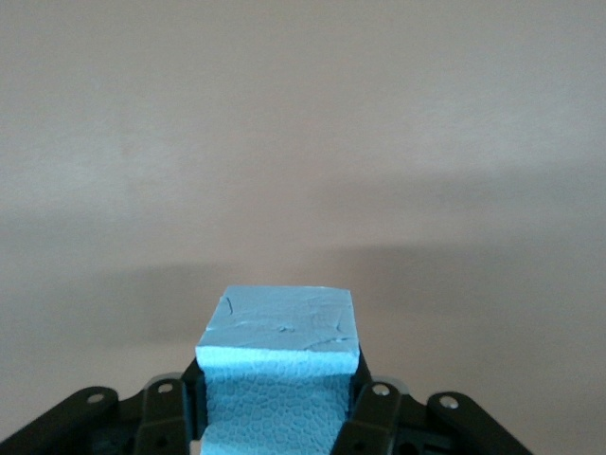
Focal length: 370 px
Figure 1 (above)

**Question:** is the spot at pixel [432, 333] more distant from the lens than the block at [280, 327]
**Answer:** yes

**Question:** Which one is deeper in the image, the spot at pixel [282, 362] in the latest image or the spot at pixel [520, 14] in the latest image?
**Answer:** the spot at pixel [520, 14] in the latest image

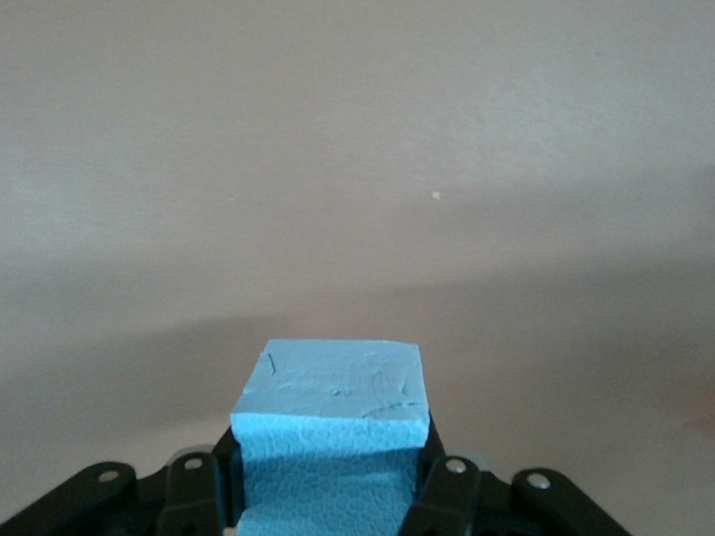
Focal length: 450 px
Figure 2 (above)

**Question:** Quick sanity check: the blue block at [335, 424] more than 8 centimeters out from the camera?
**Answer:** yes

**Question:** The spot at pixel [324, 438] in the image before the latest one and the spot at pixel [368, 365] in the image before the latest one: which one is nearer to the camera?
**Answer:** the spot at pixel [324, 438] in the image before the latest one

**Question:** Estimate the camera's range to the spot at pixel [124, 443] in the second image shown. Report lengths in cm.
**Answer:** 33.1 centimeters

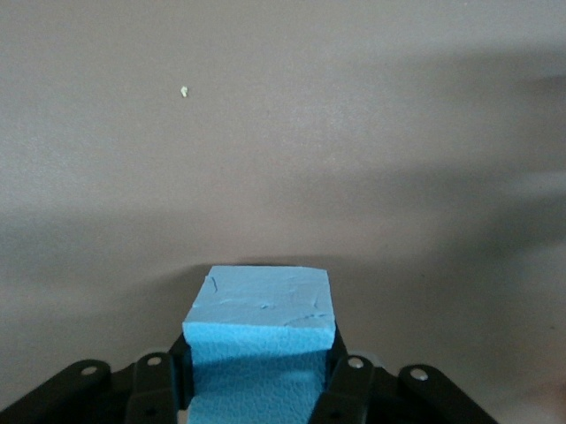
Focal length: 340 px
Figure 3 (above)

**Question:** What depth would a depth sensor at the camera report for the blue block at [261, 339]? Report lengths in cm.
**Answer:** 11.9 centimeters

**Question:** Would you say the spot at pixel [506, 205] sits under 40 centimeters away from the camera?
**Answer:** yes

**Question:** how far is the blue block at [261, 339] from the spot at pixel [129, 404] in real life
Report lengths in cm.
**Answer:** 4.4 centimeters

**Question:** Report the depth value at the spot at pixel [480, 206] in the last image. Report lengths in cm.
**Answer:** 22.5 centimeters

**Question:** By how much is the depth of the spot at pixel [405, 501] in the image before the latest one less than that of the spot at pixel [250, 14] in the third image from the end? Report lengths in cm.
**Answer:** 19.0 centimeters

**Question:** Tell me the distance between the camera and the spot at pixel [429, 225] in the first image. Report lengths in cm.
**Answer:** 34.0 centimeters

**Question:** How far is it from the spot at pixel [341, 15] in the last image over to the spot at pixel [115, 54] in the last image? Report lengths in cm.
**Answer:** 12.9 centimeters

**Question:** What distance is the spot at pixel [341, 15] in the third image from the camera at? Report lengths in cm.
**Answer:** 19.9 centimeters

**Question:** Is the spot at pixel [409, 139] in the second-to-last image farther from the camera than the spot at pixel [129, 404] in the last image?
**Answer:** yes

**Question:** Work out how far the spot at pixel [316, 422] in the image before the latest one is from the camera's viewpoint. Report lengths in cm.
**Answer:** 11.5 centimeters

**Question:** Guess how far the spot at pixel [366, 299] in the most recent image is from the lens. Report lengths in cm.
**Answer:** 21.8 centimeters

